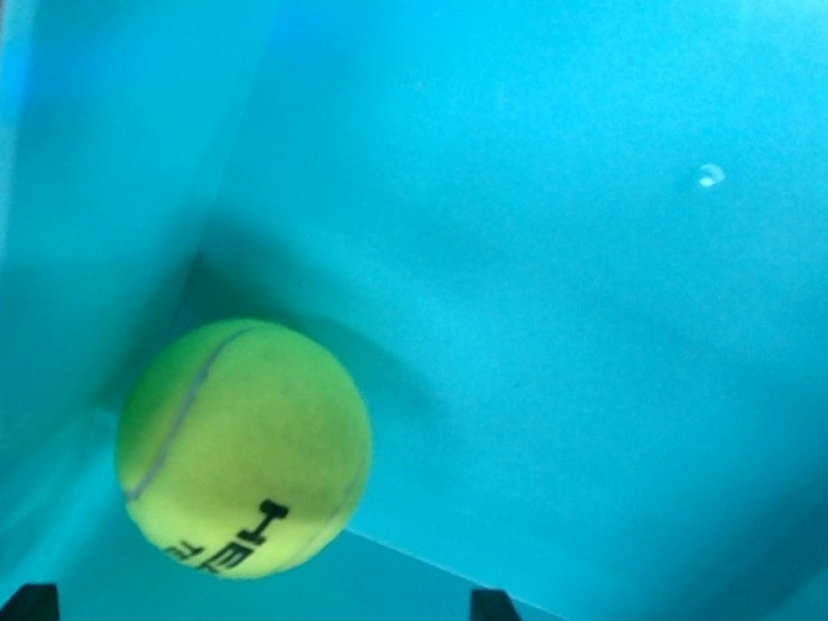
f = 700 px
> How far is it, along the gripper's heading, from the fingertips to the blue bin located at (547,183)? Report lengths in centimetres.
4.0
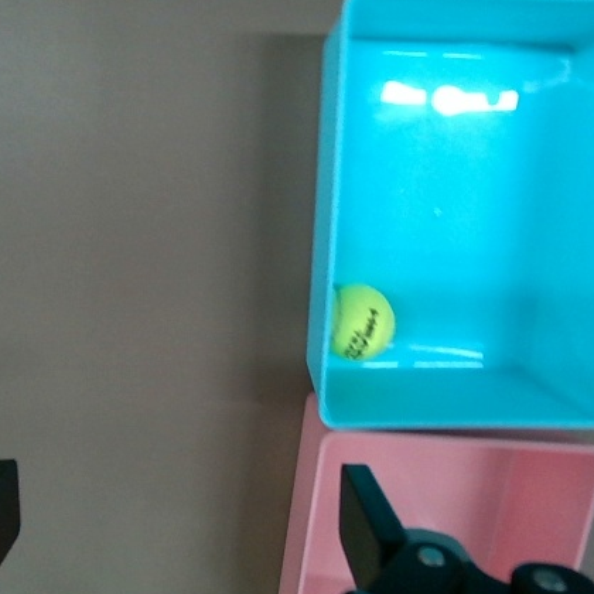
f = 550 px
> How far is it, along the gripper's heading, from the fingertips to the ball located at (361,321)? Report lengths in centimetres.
29.9
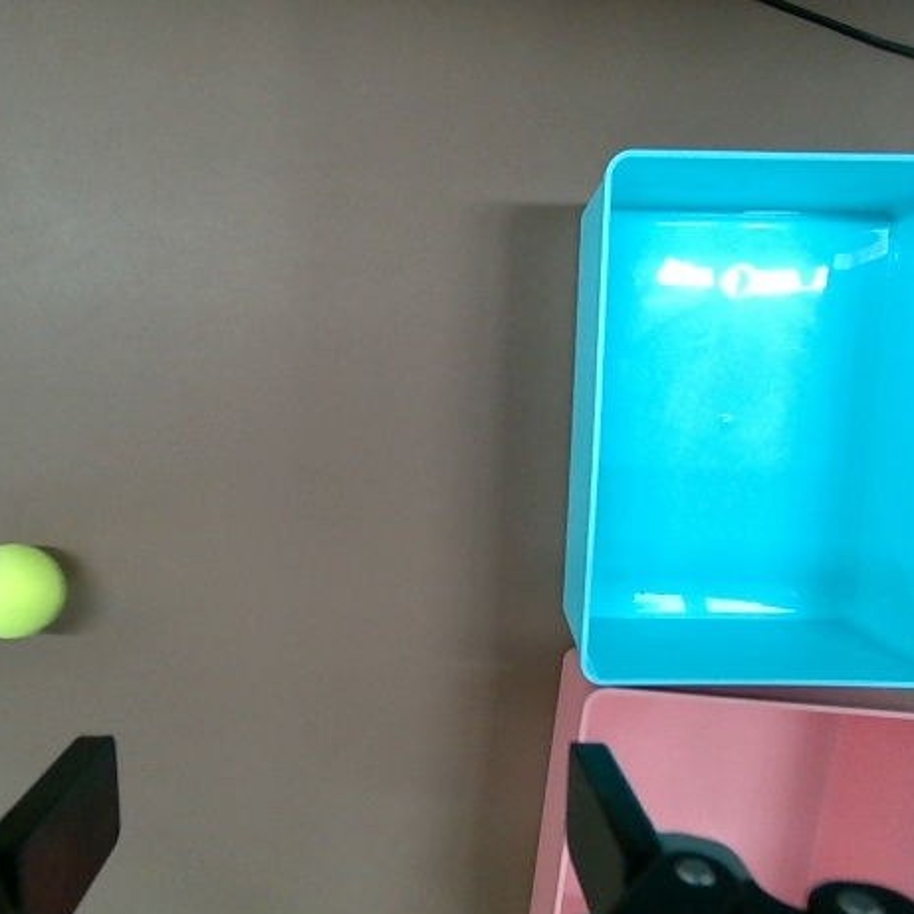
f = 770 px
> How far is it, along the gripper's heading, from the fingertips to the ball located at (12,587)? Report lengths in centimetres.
31.3
